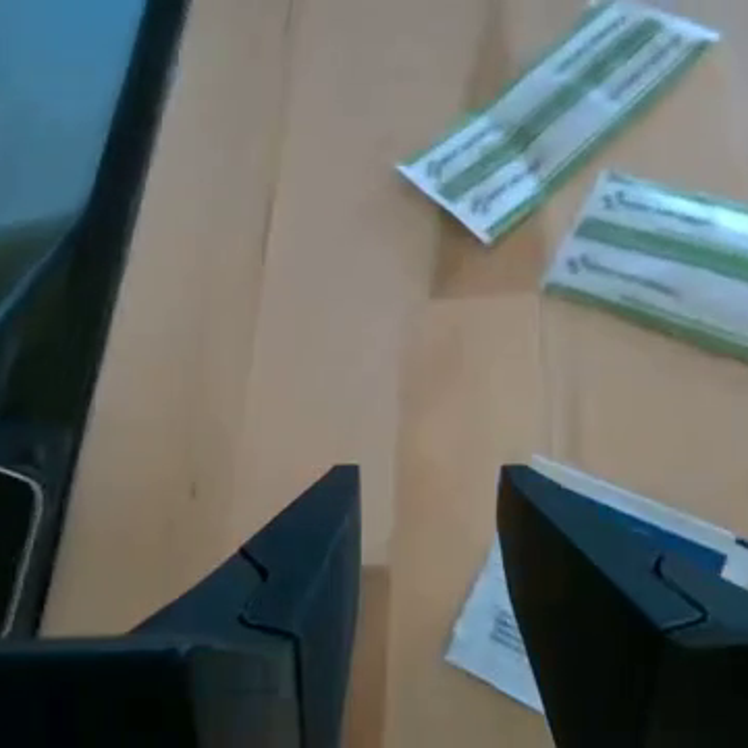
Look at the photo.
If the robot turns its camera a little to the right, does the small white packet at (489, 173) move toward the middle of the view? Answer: yes
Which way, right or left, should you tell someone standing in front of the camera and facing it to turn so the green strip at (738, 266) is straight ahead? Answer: left
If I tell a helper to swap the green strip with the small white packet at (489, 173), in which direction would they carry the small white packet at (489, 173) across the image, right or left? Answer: right
